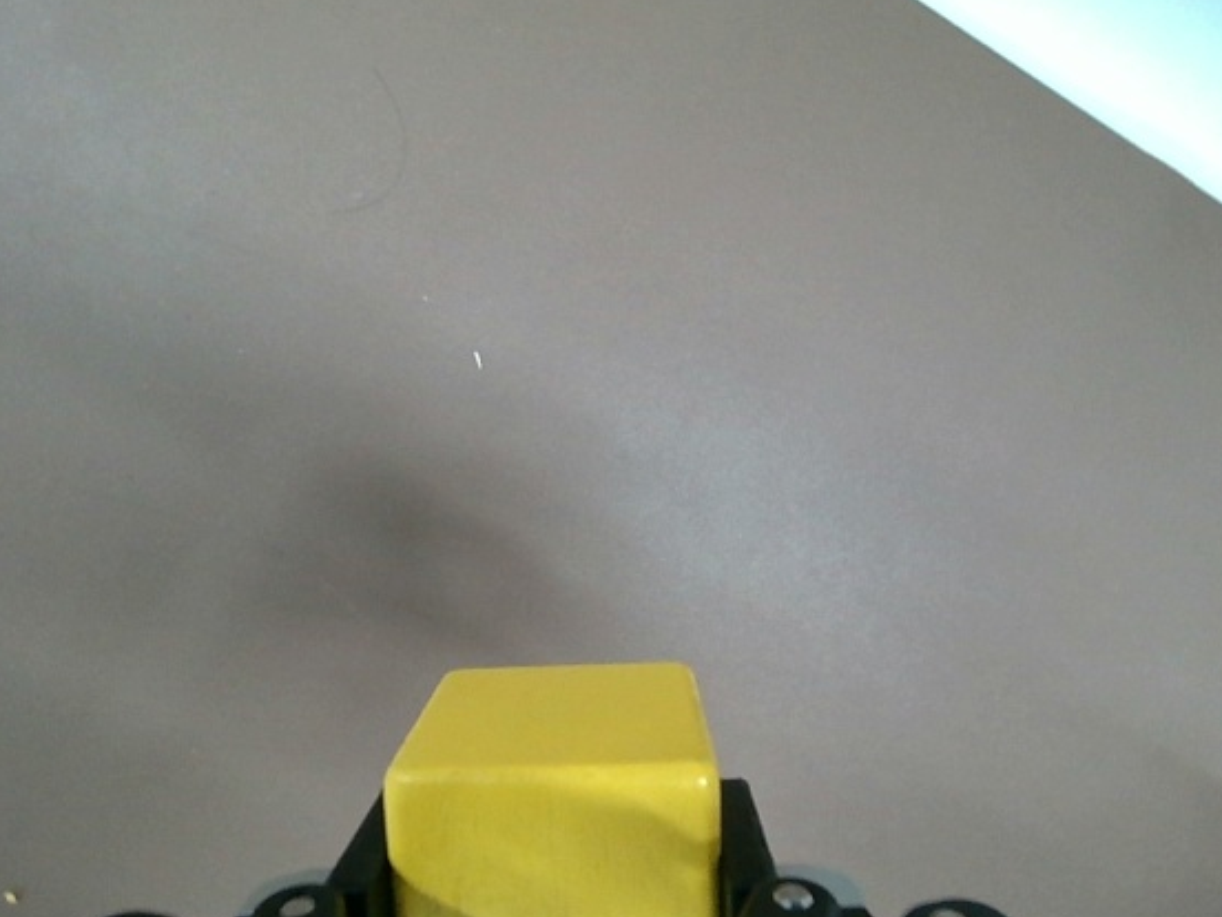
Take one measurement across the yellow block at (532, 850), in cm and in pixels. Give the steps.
Real size ≈ 4.9 cm
Edge pixels: (390, 850), (716, 850)
Apparent size = 716 − 390 = 326 px
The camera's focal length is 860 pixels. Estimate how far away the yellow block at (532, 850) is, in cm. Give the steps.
Depth = focal length × real size / apparent size = 860 × 4.9 / 326 = 12.9 cm
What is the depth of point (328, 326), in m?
0.323
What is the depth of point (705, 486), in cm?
33.3
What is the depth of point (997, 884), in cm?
34.6
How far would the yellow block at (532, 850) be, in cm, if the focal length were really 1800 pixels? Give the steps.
Depth = focal length × real size / apparent size = 1800 × 4.9 / 326 = 27.1 cm
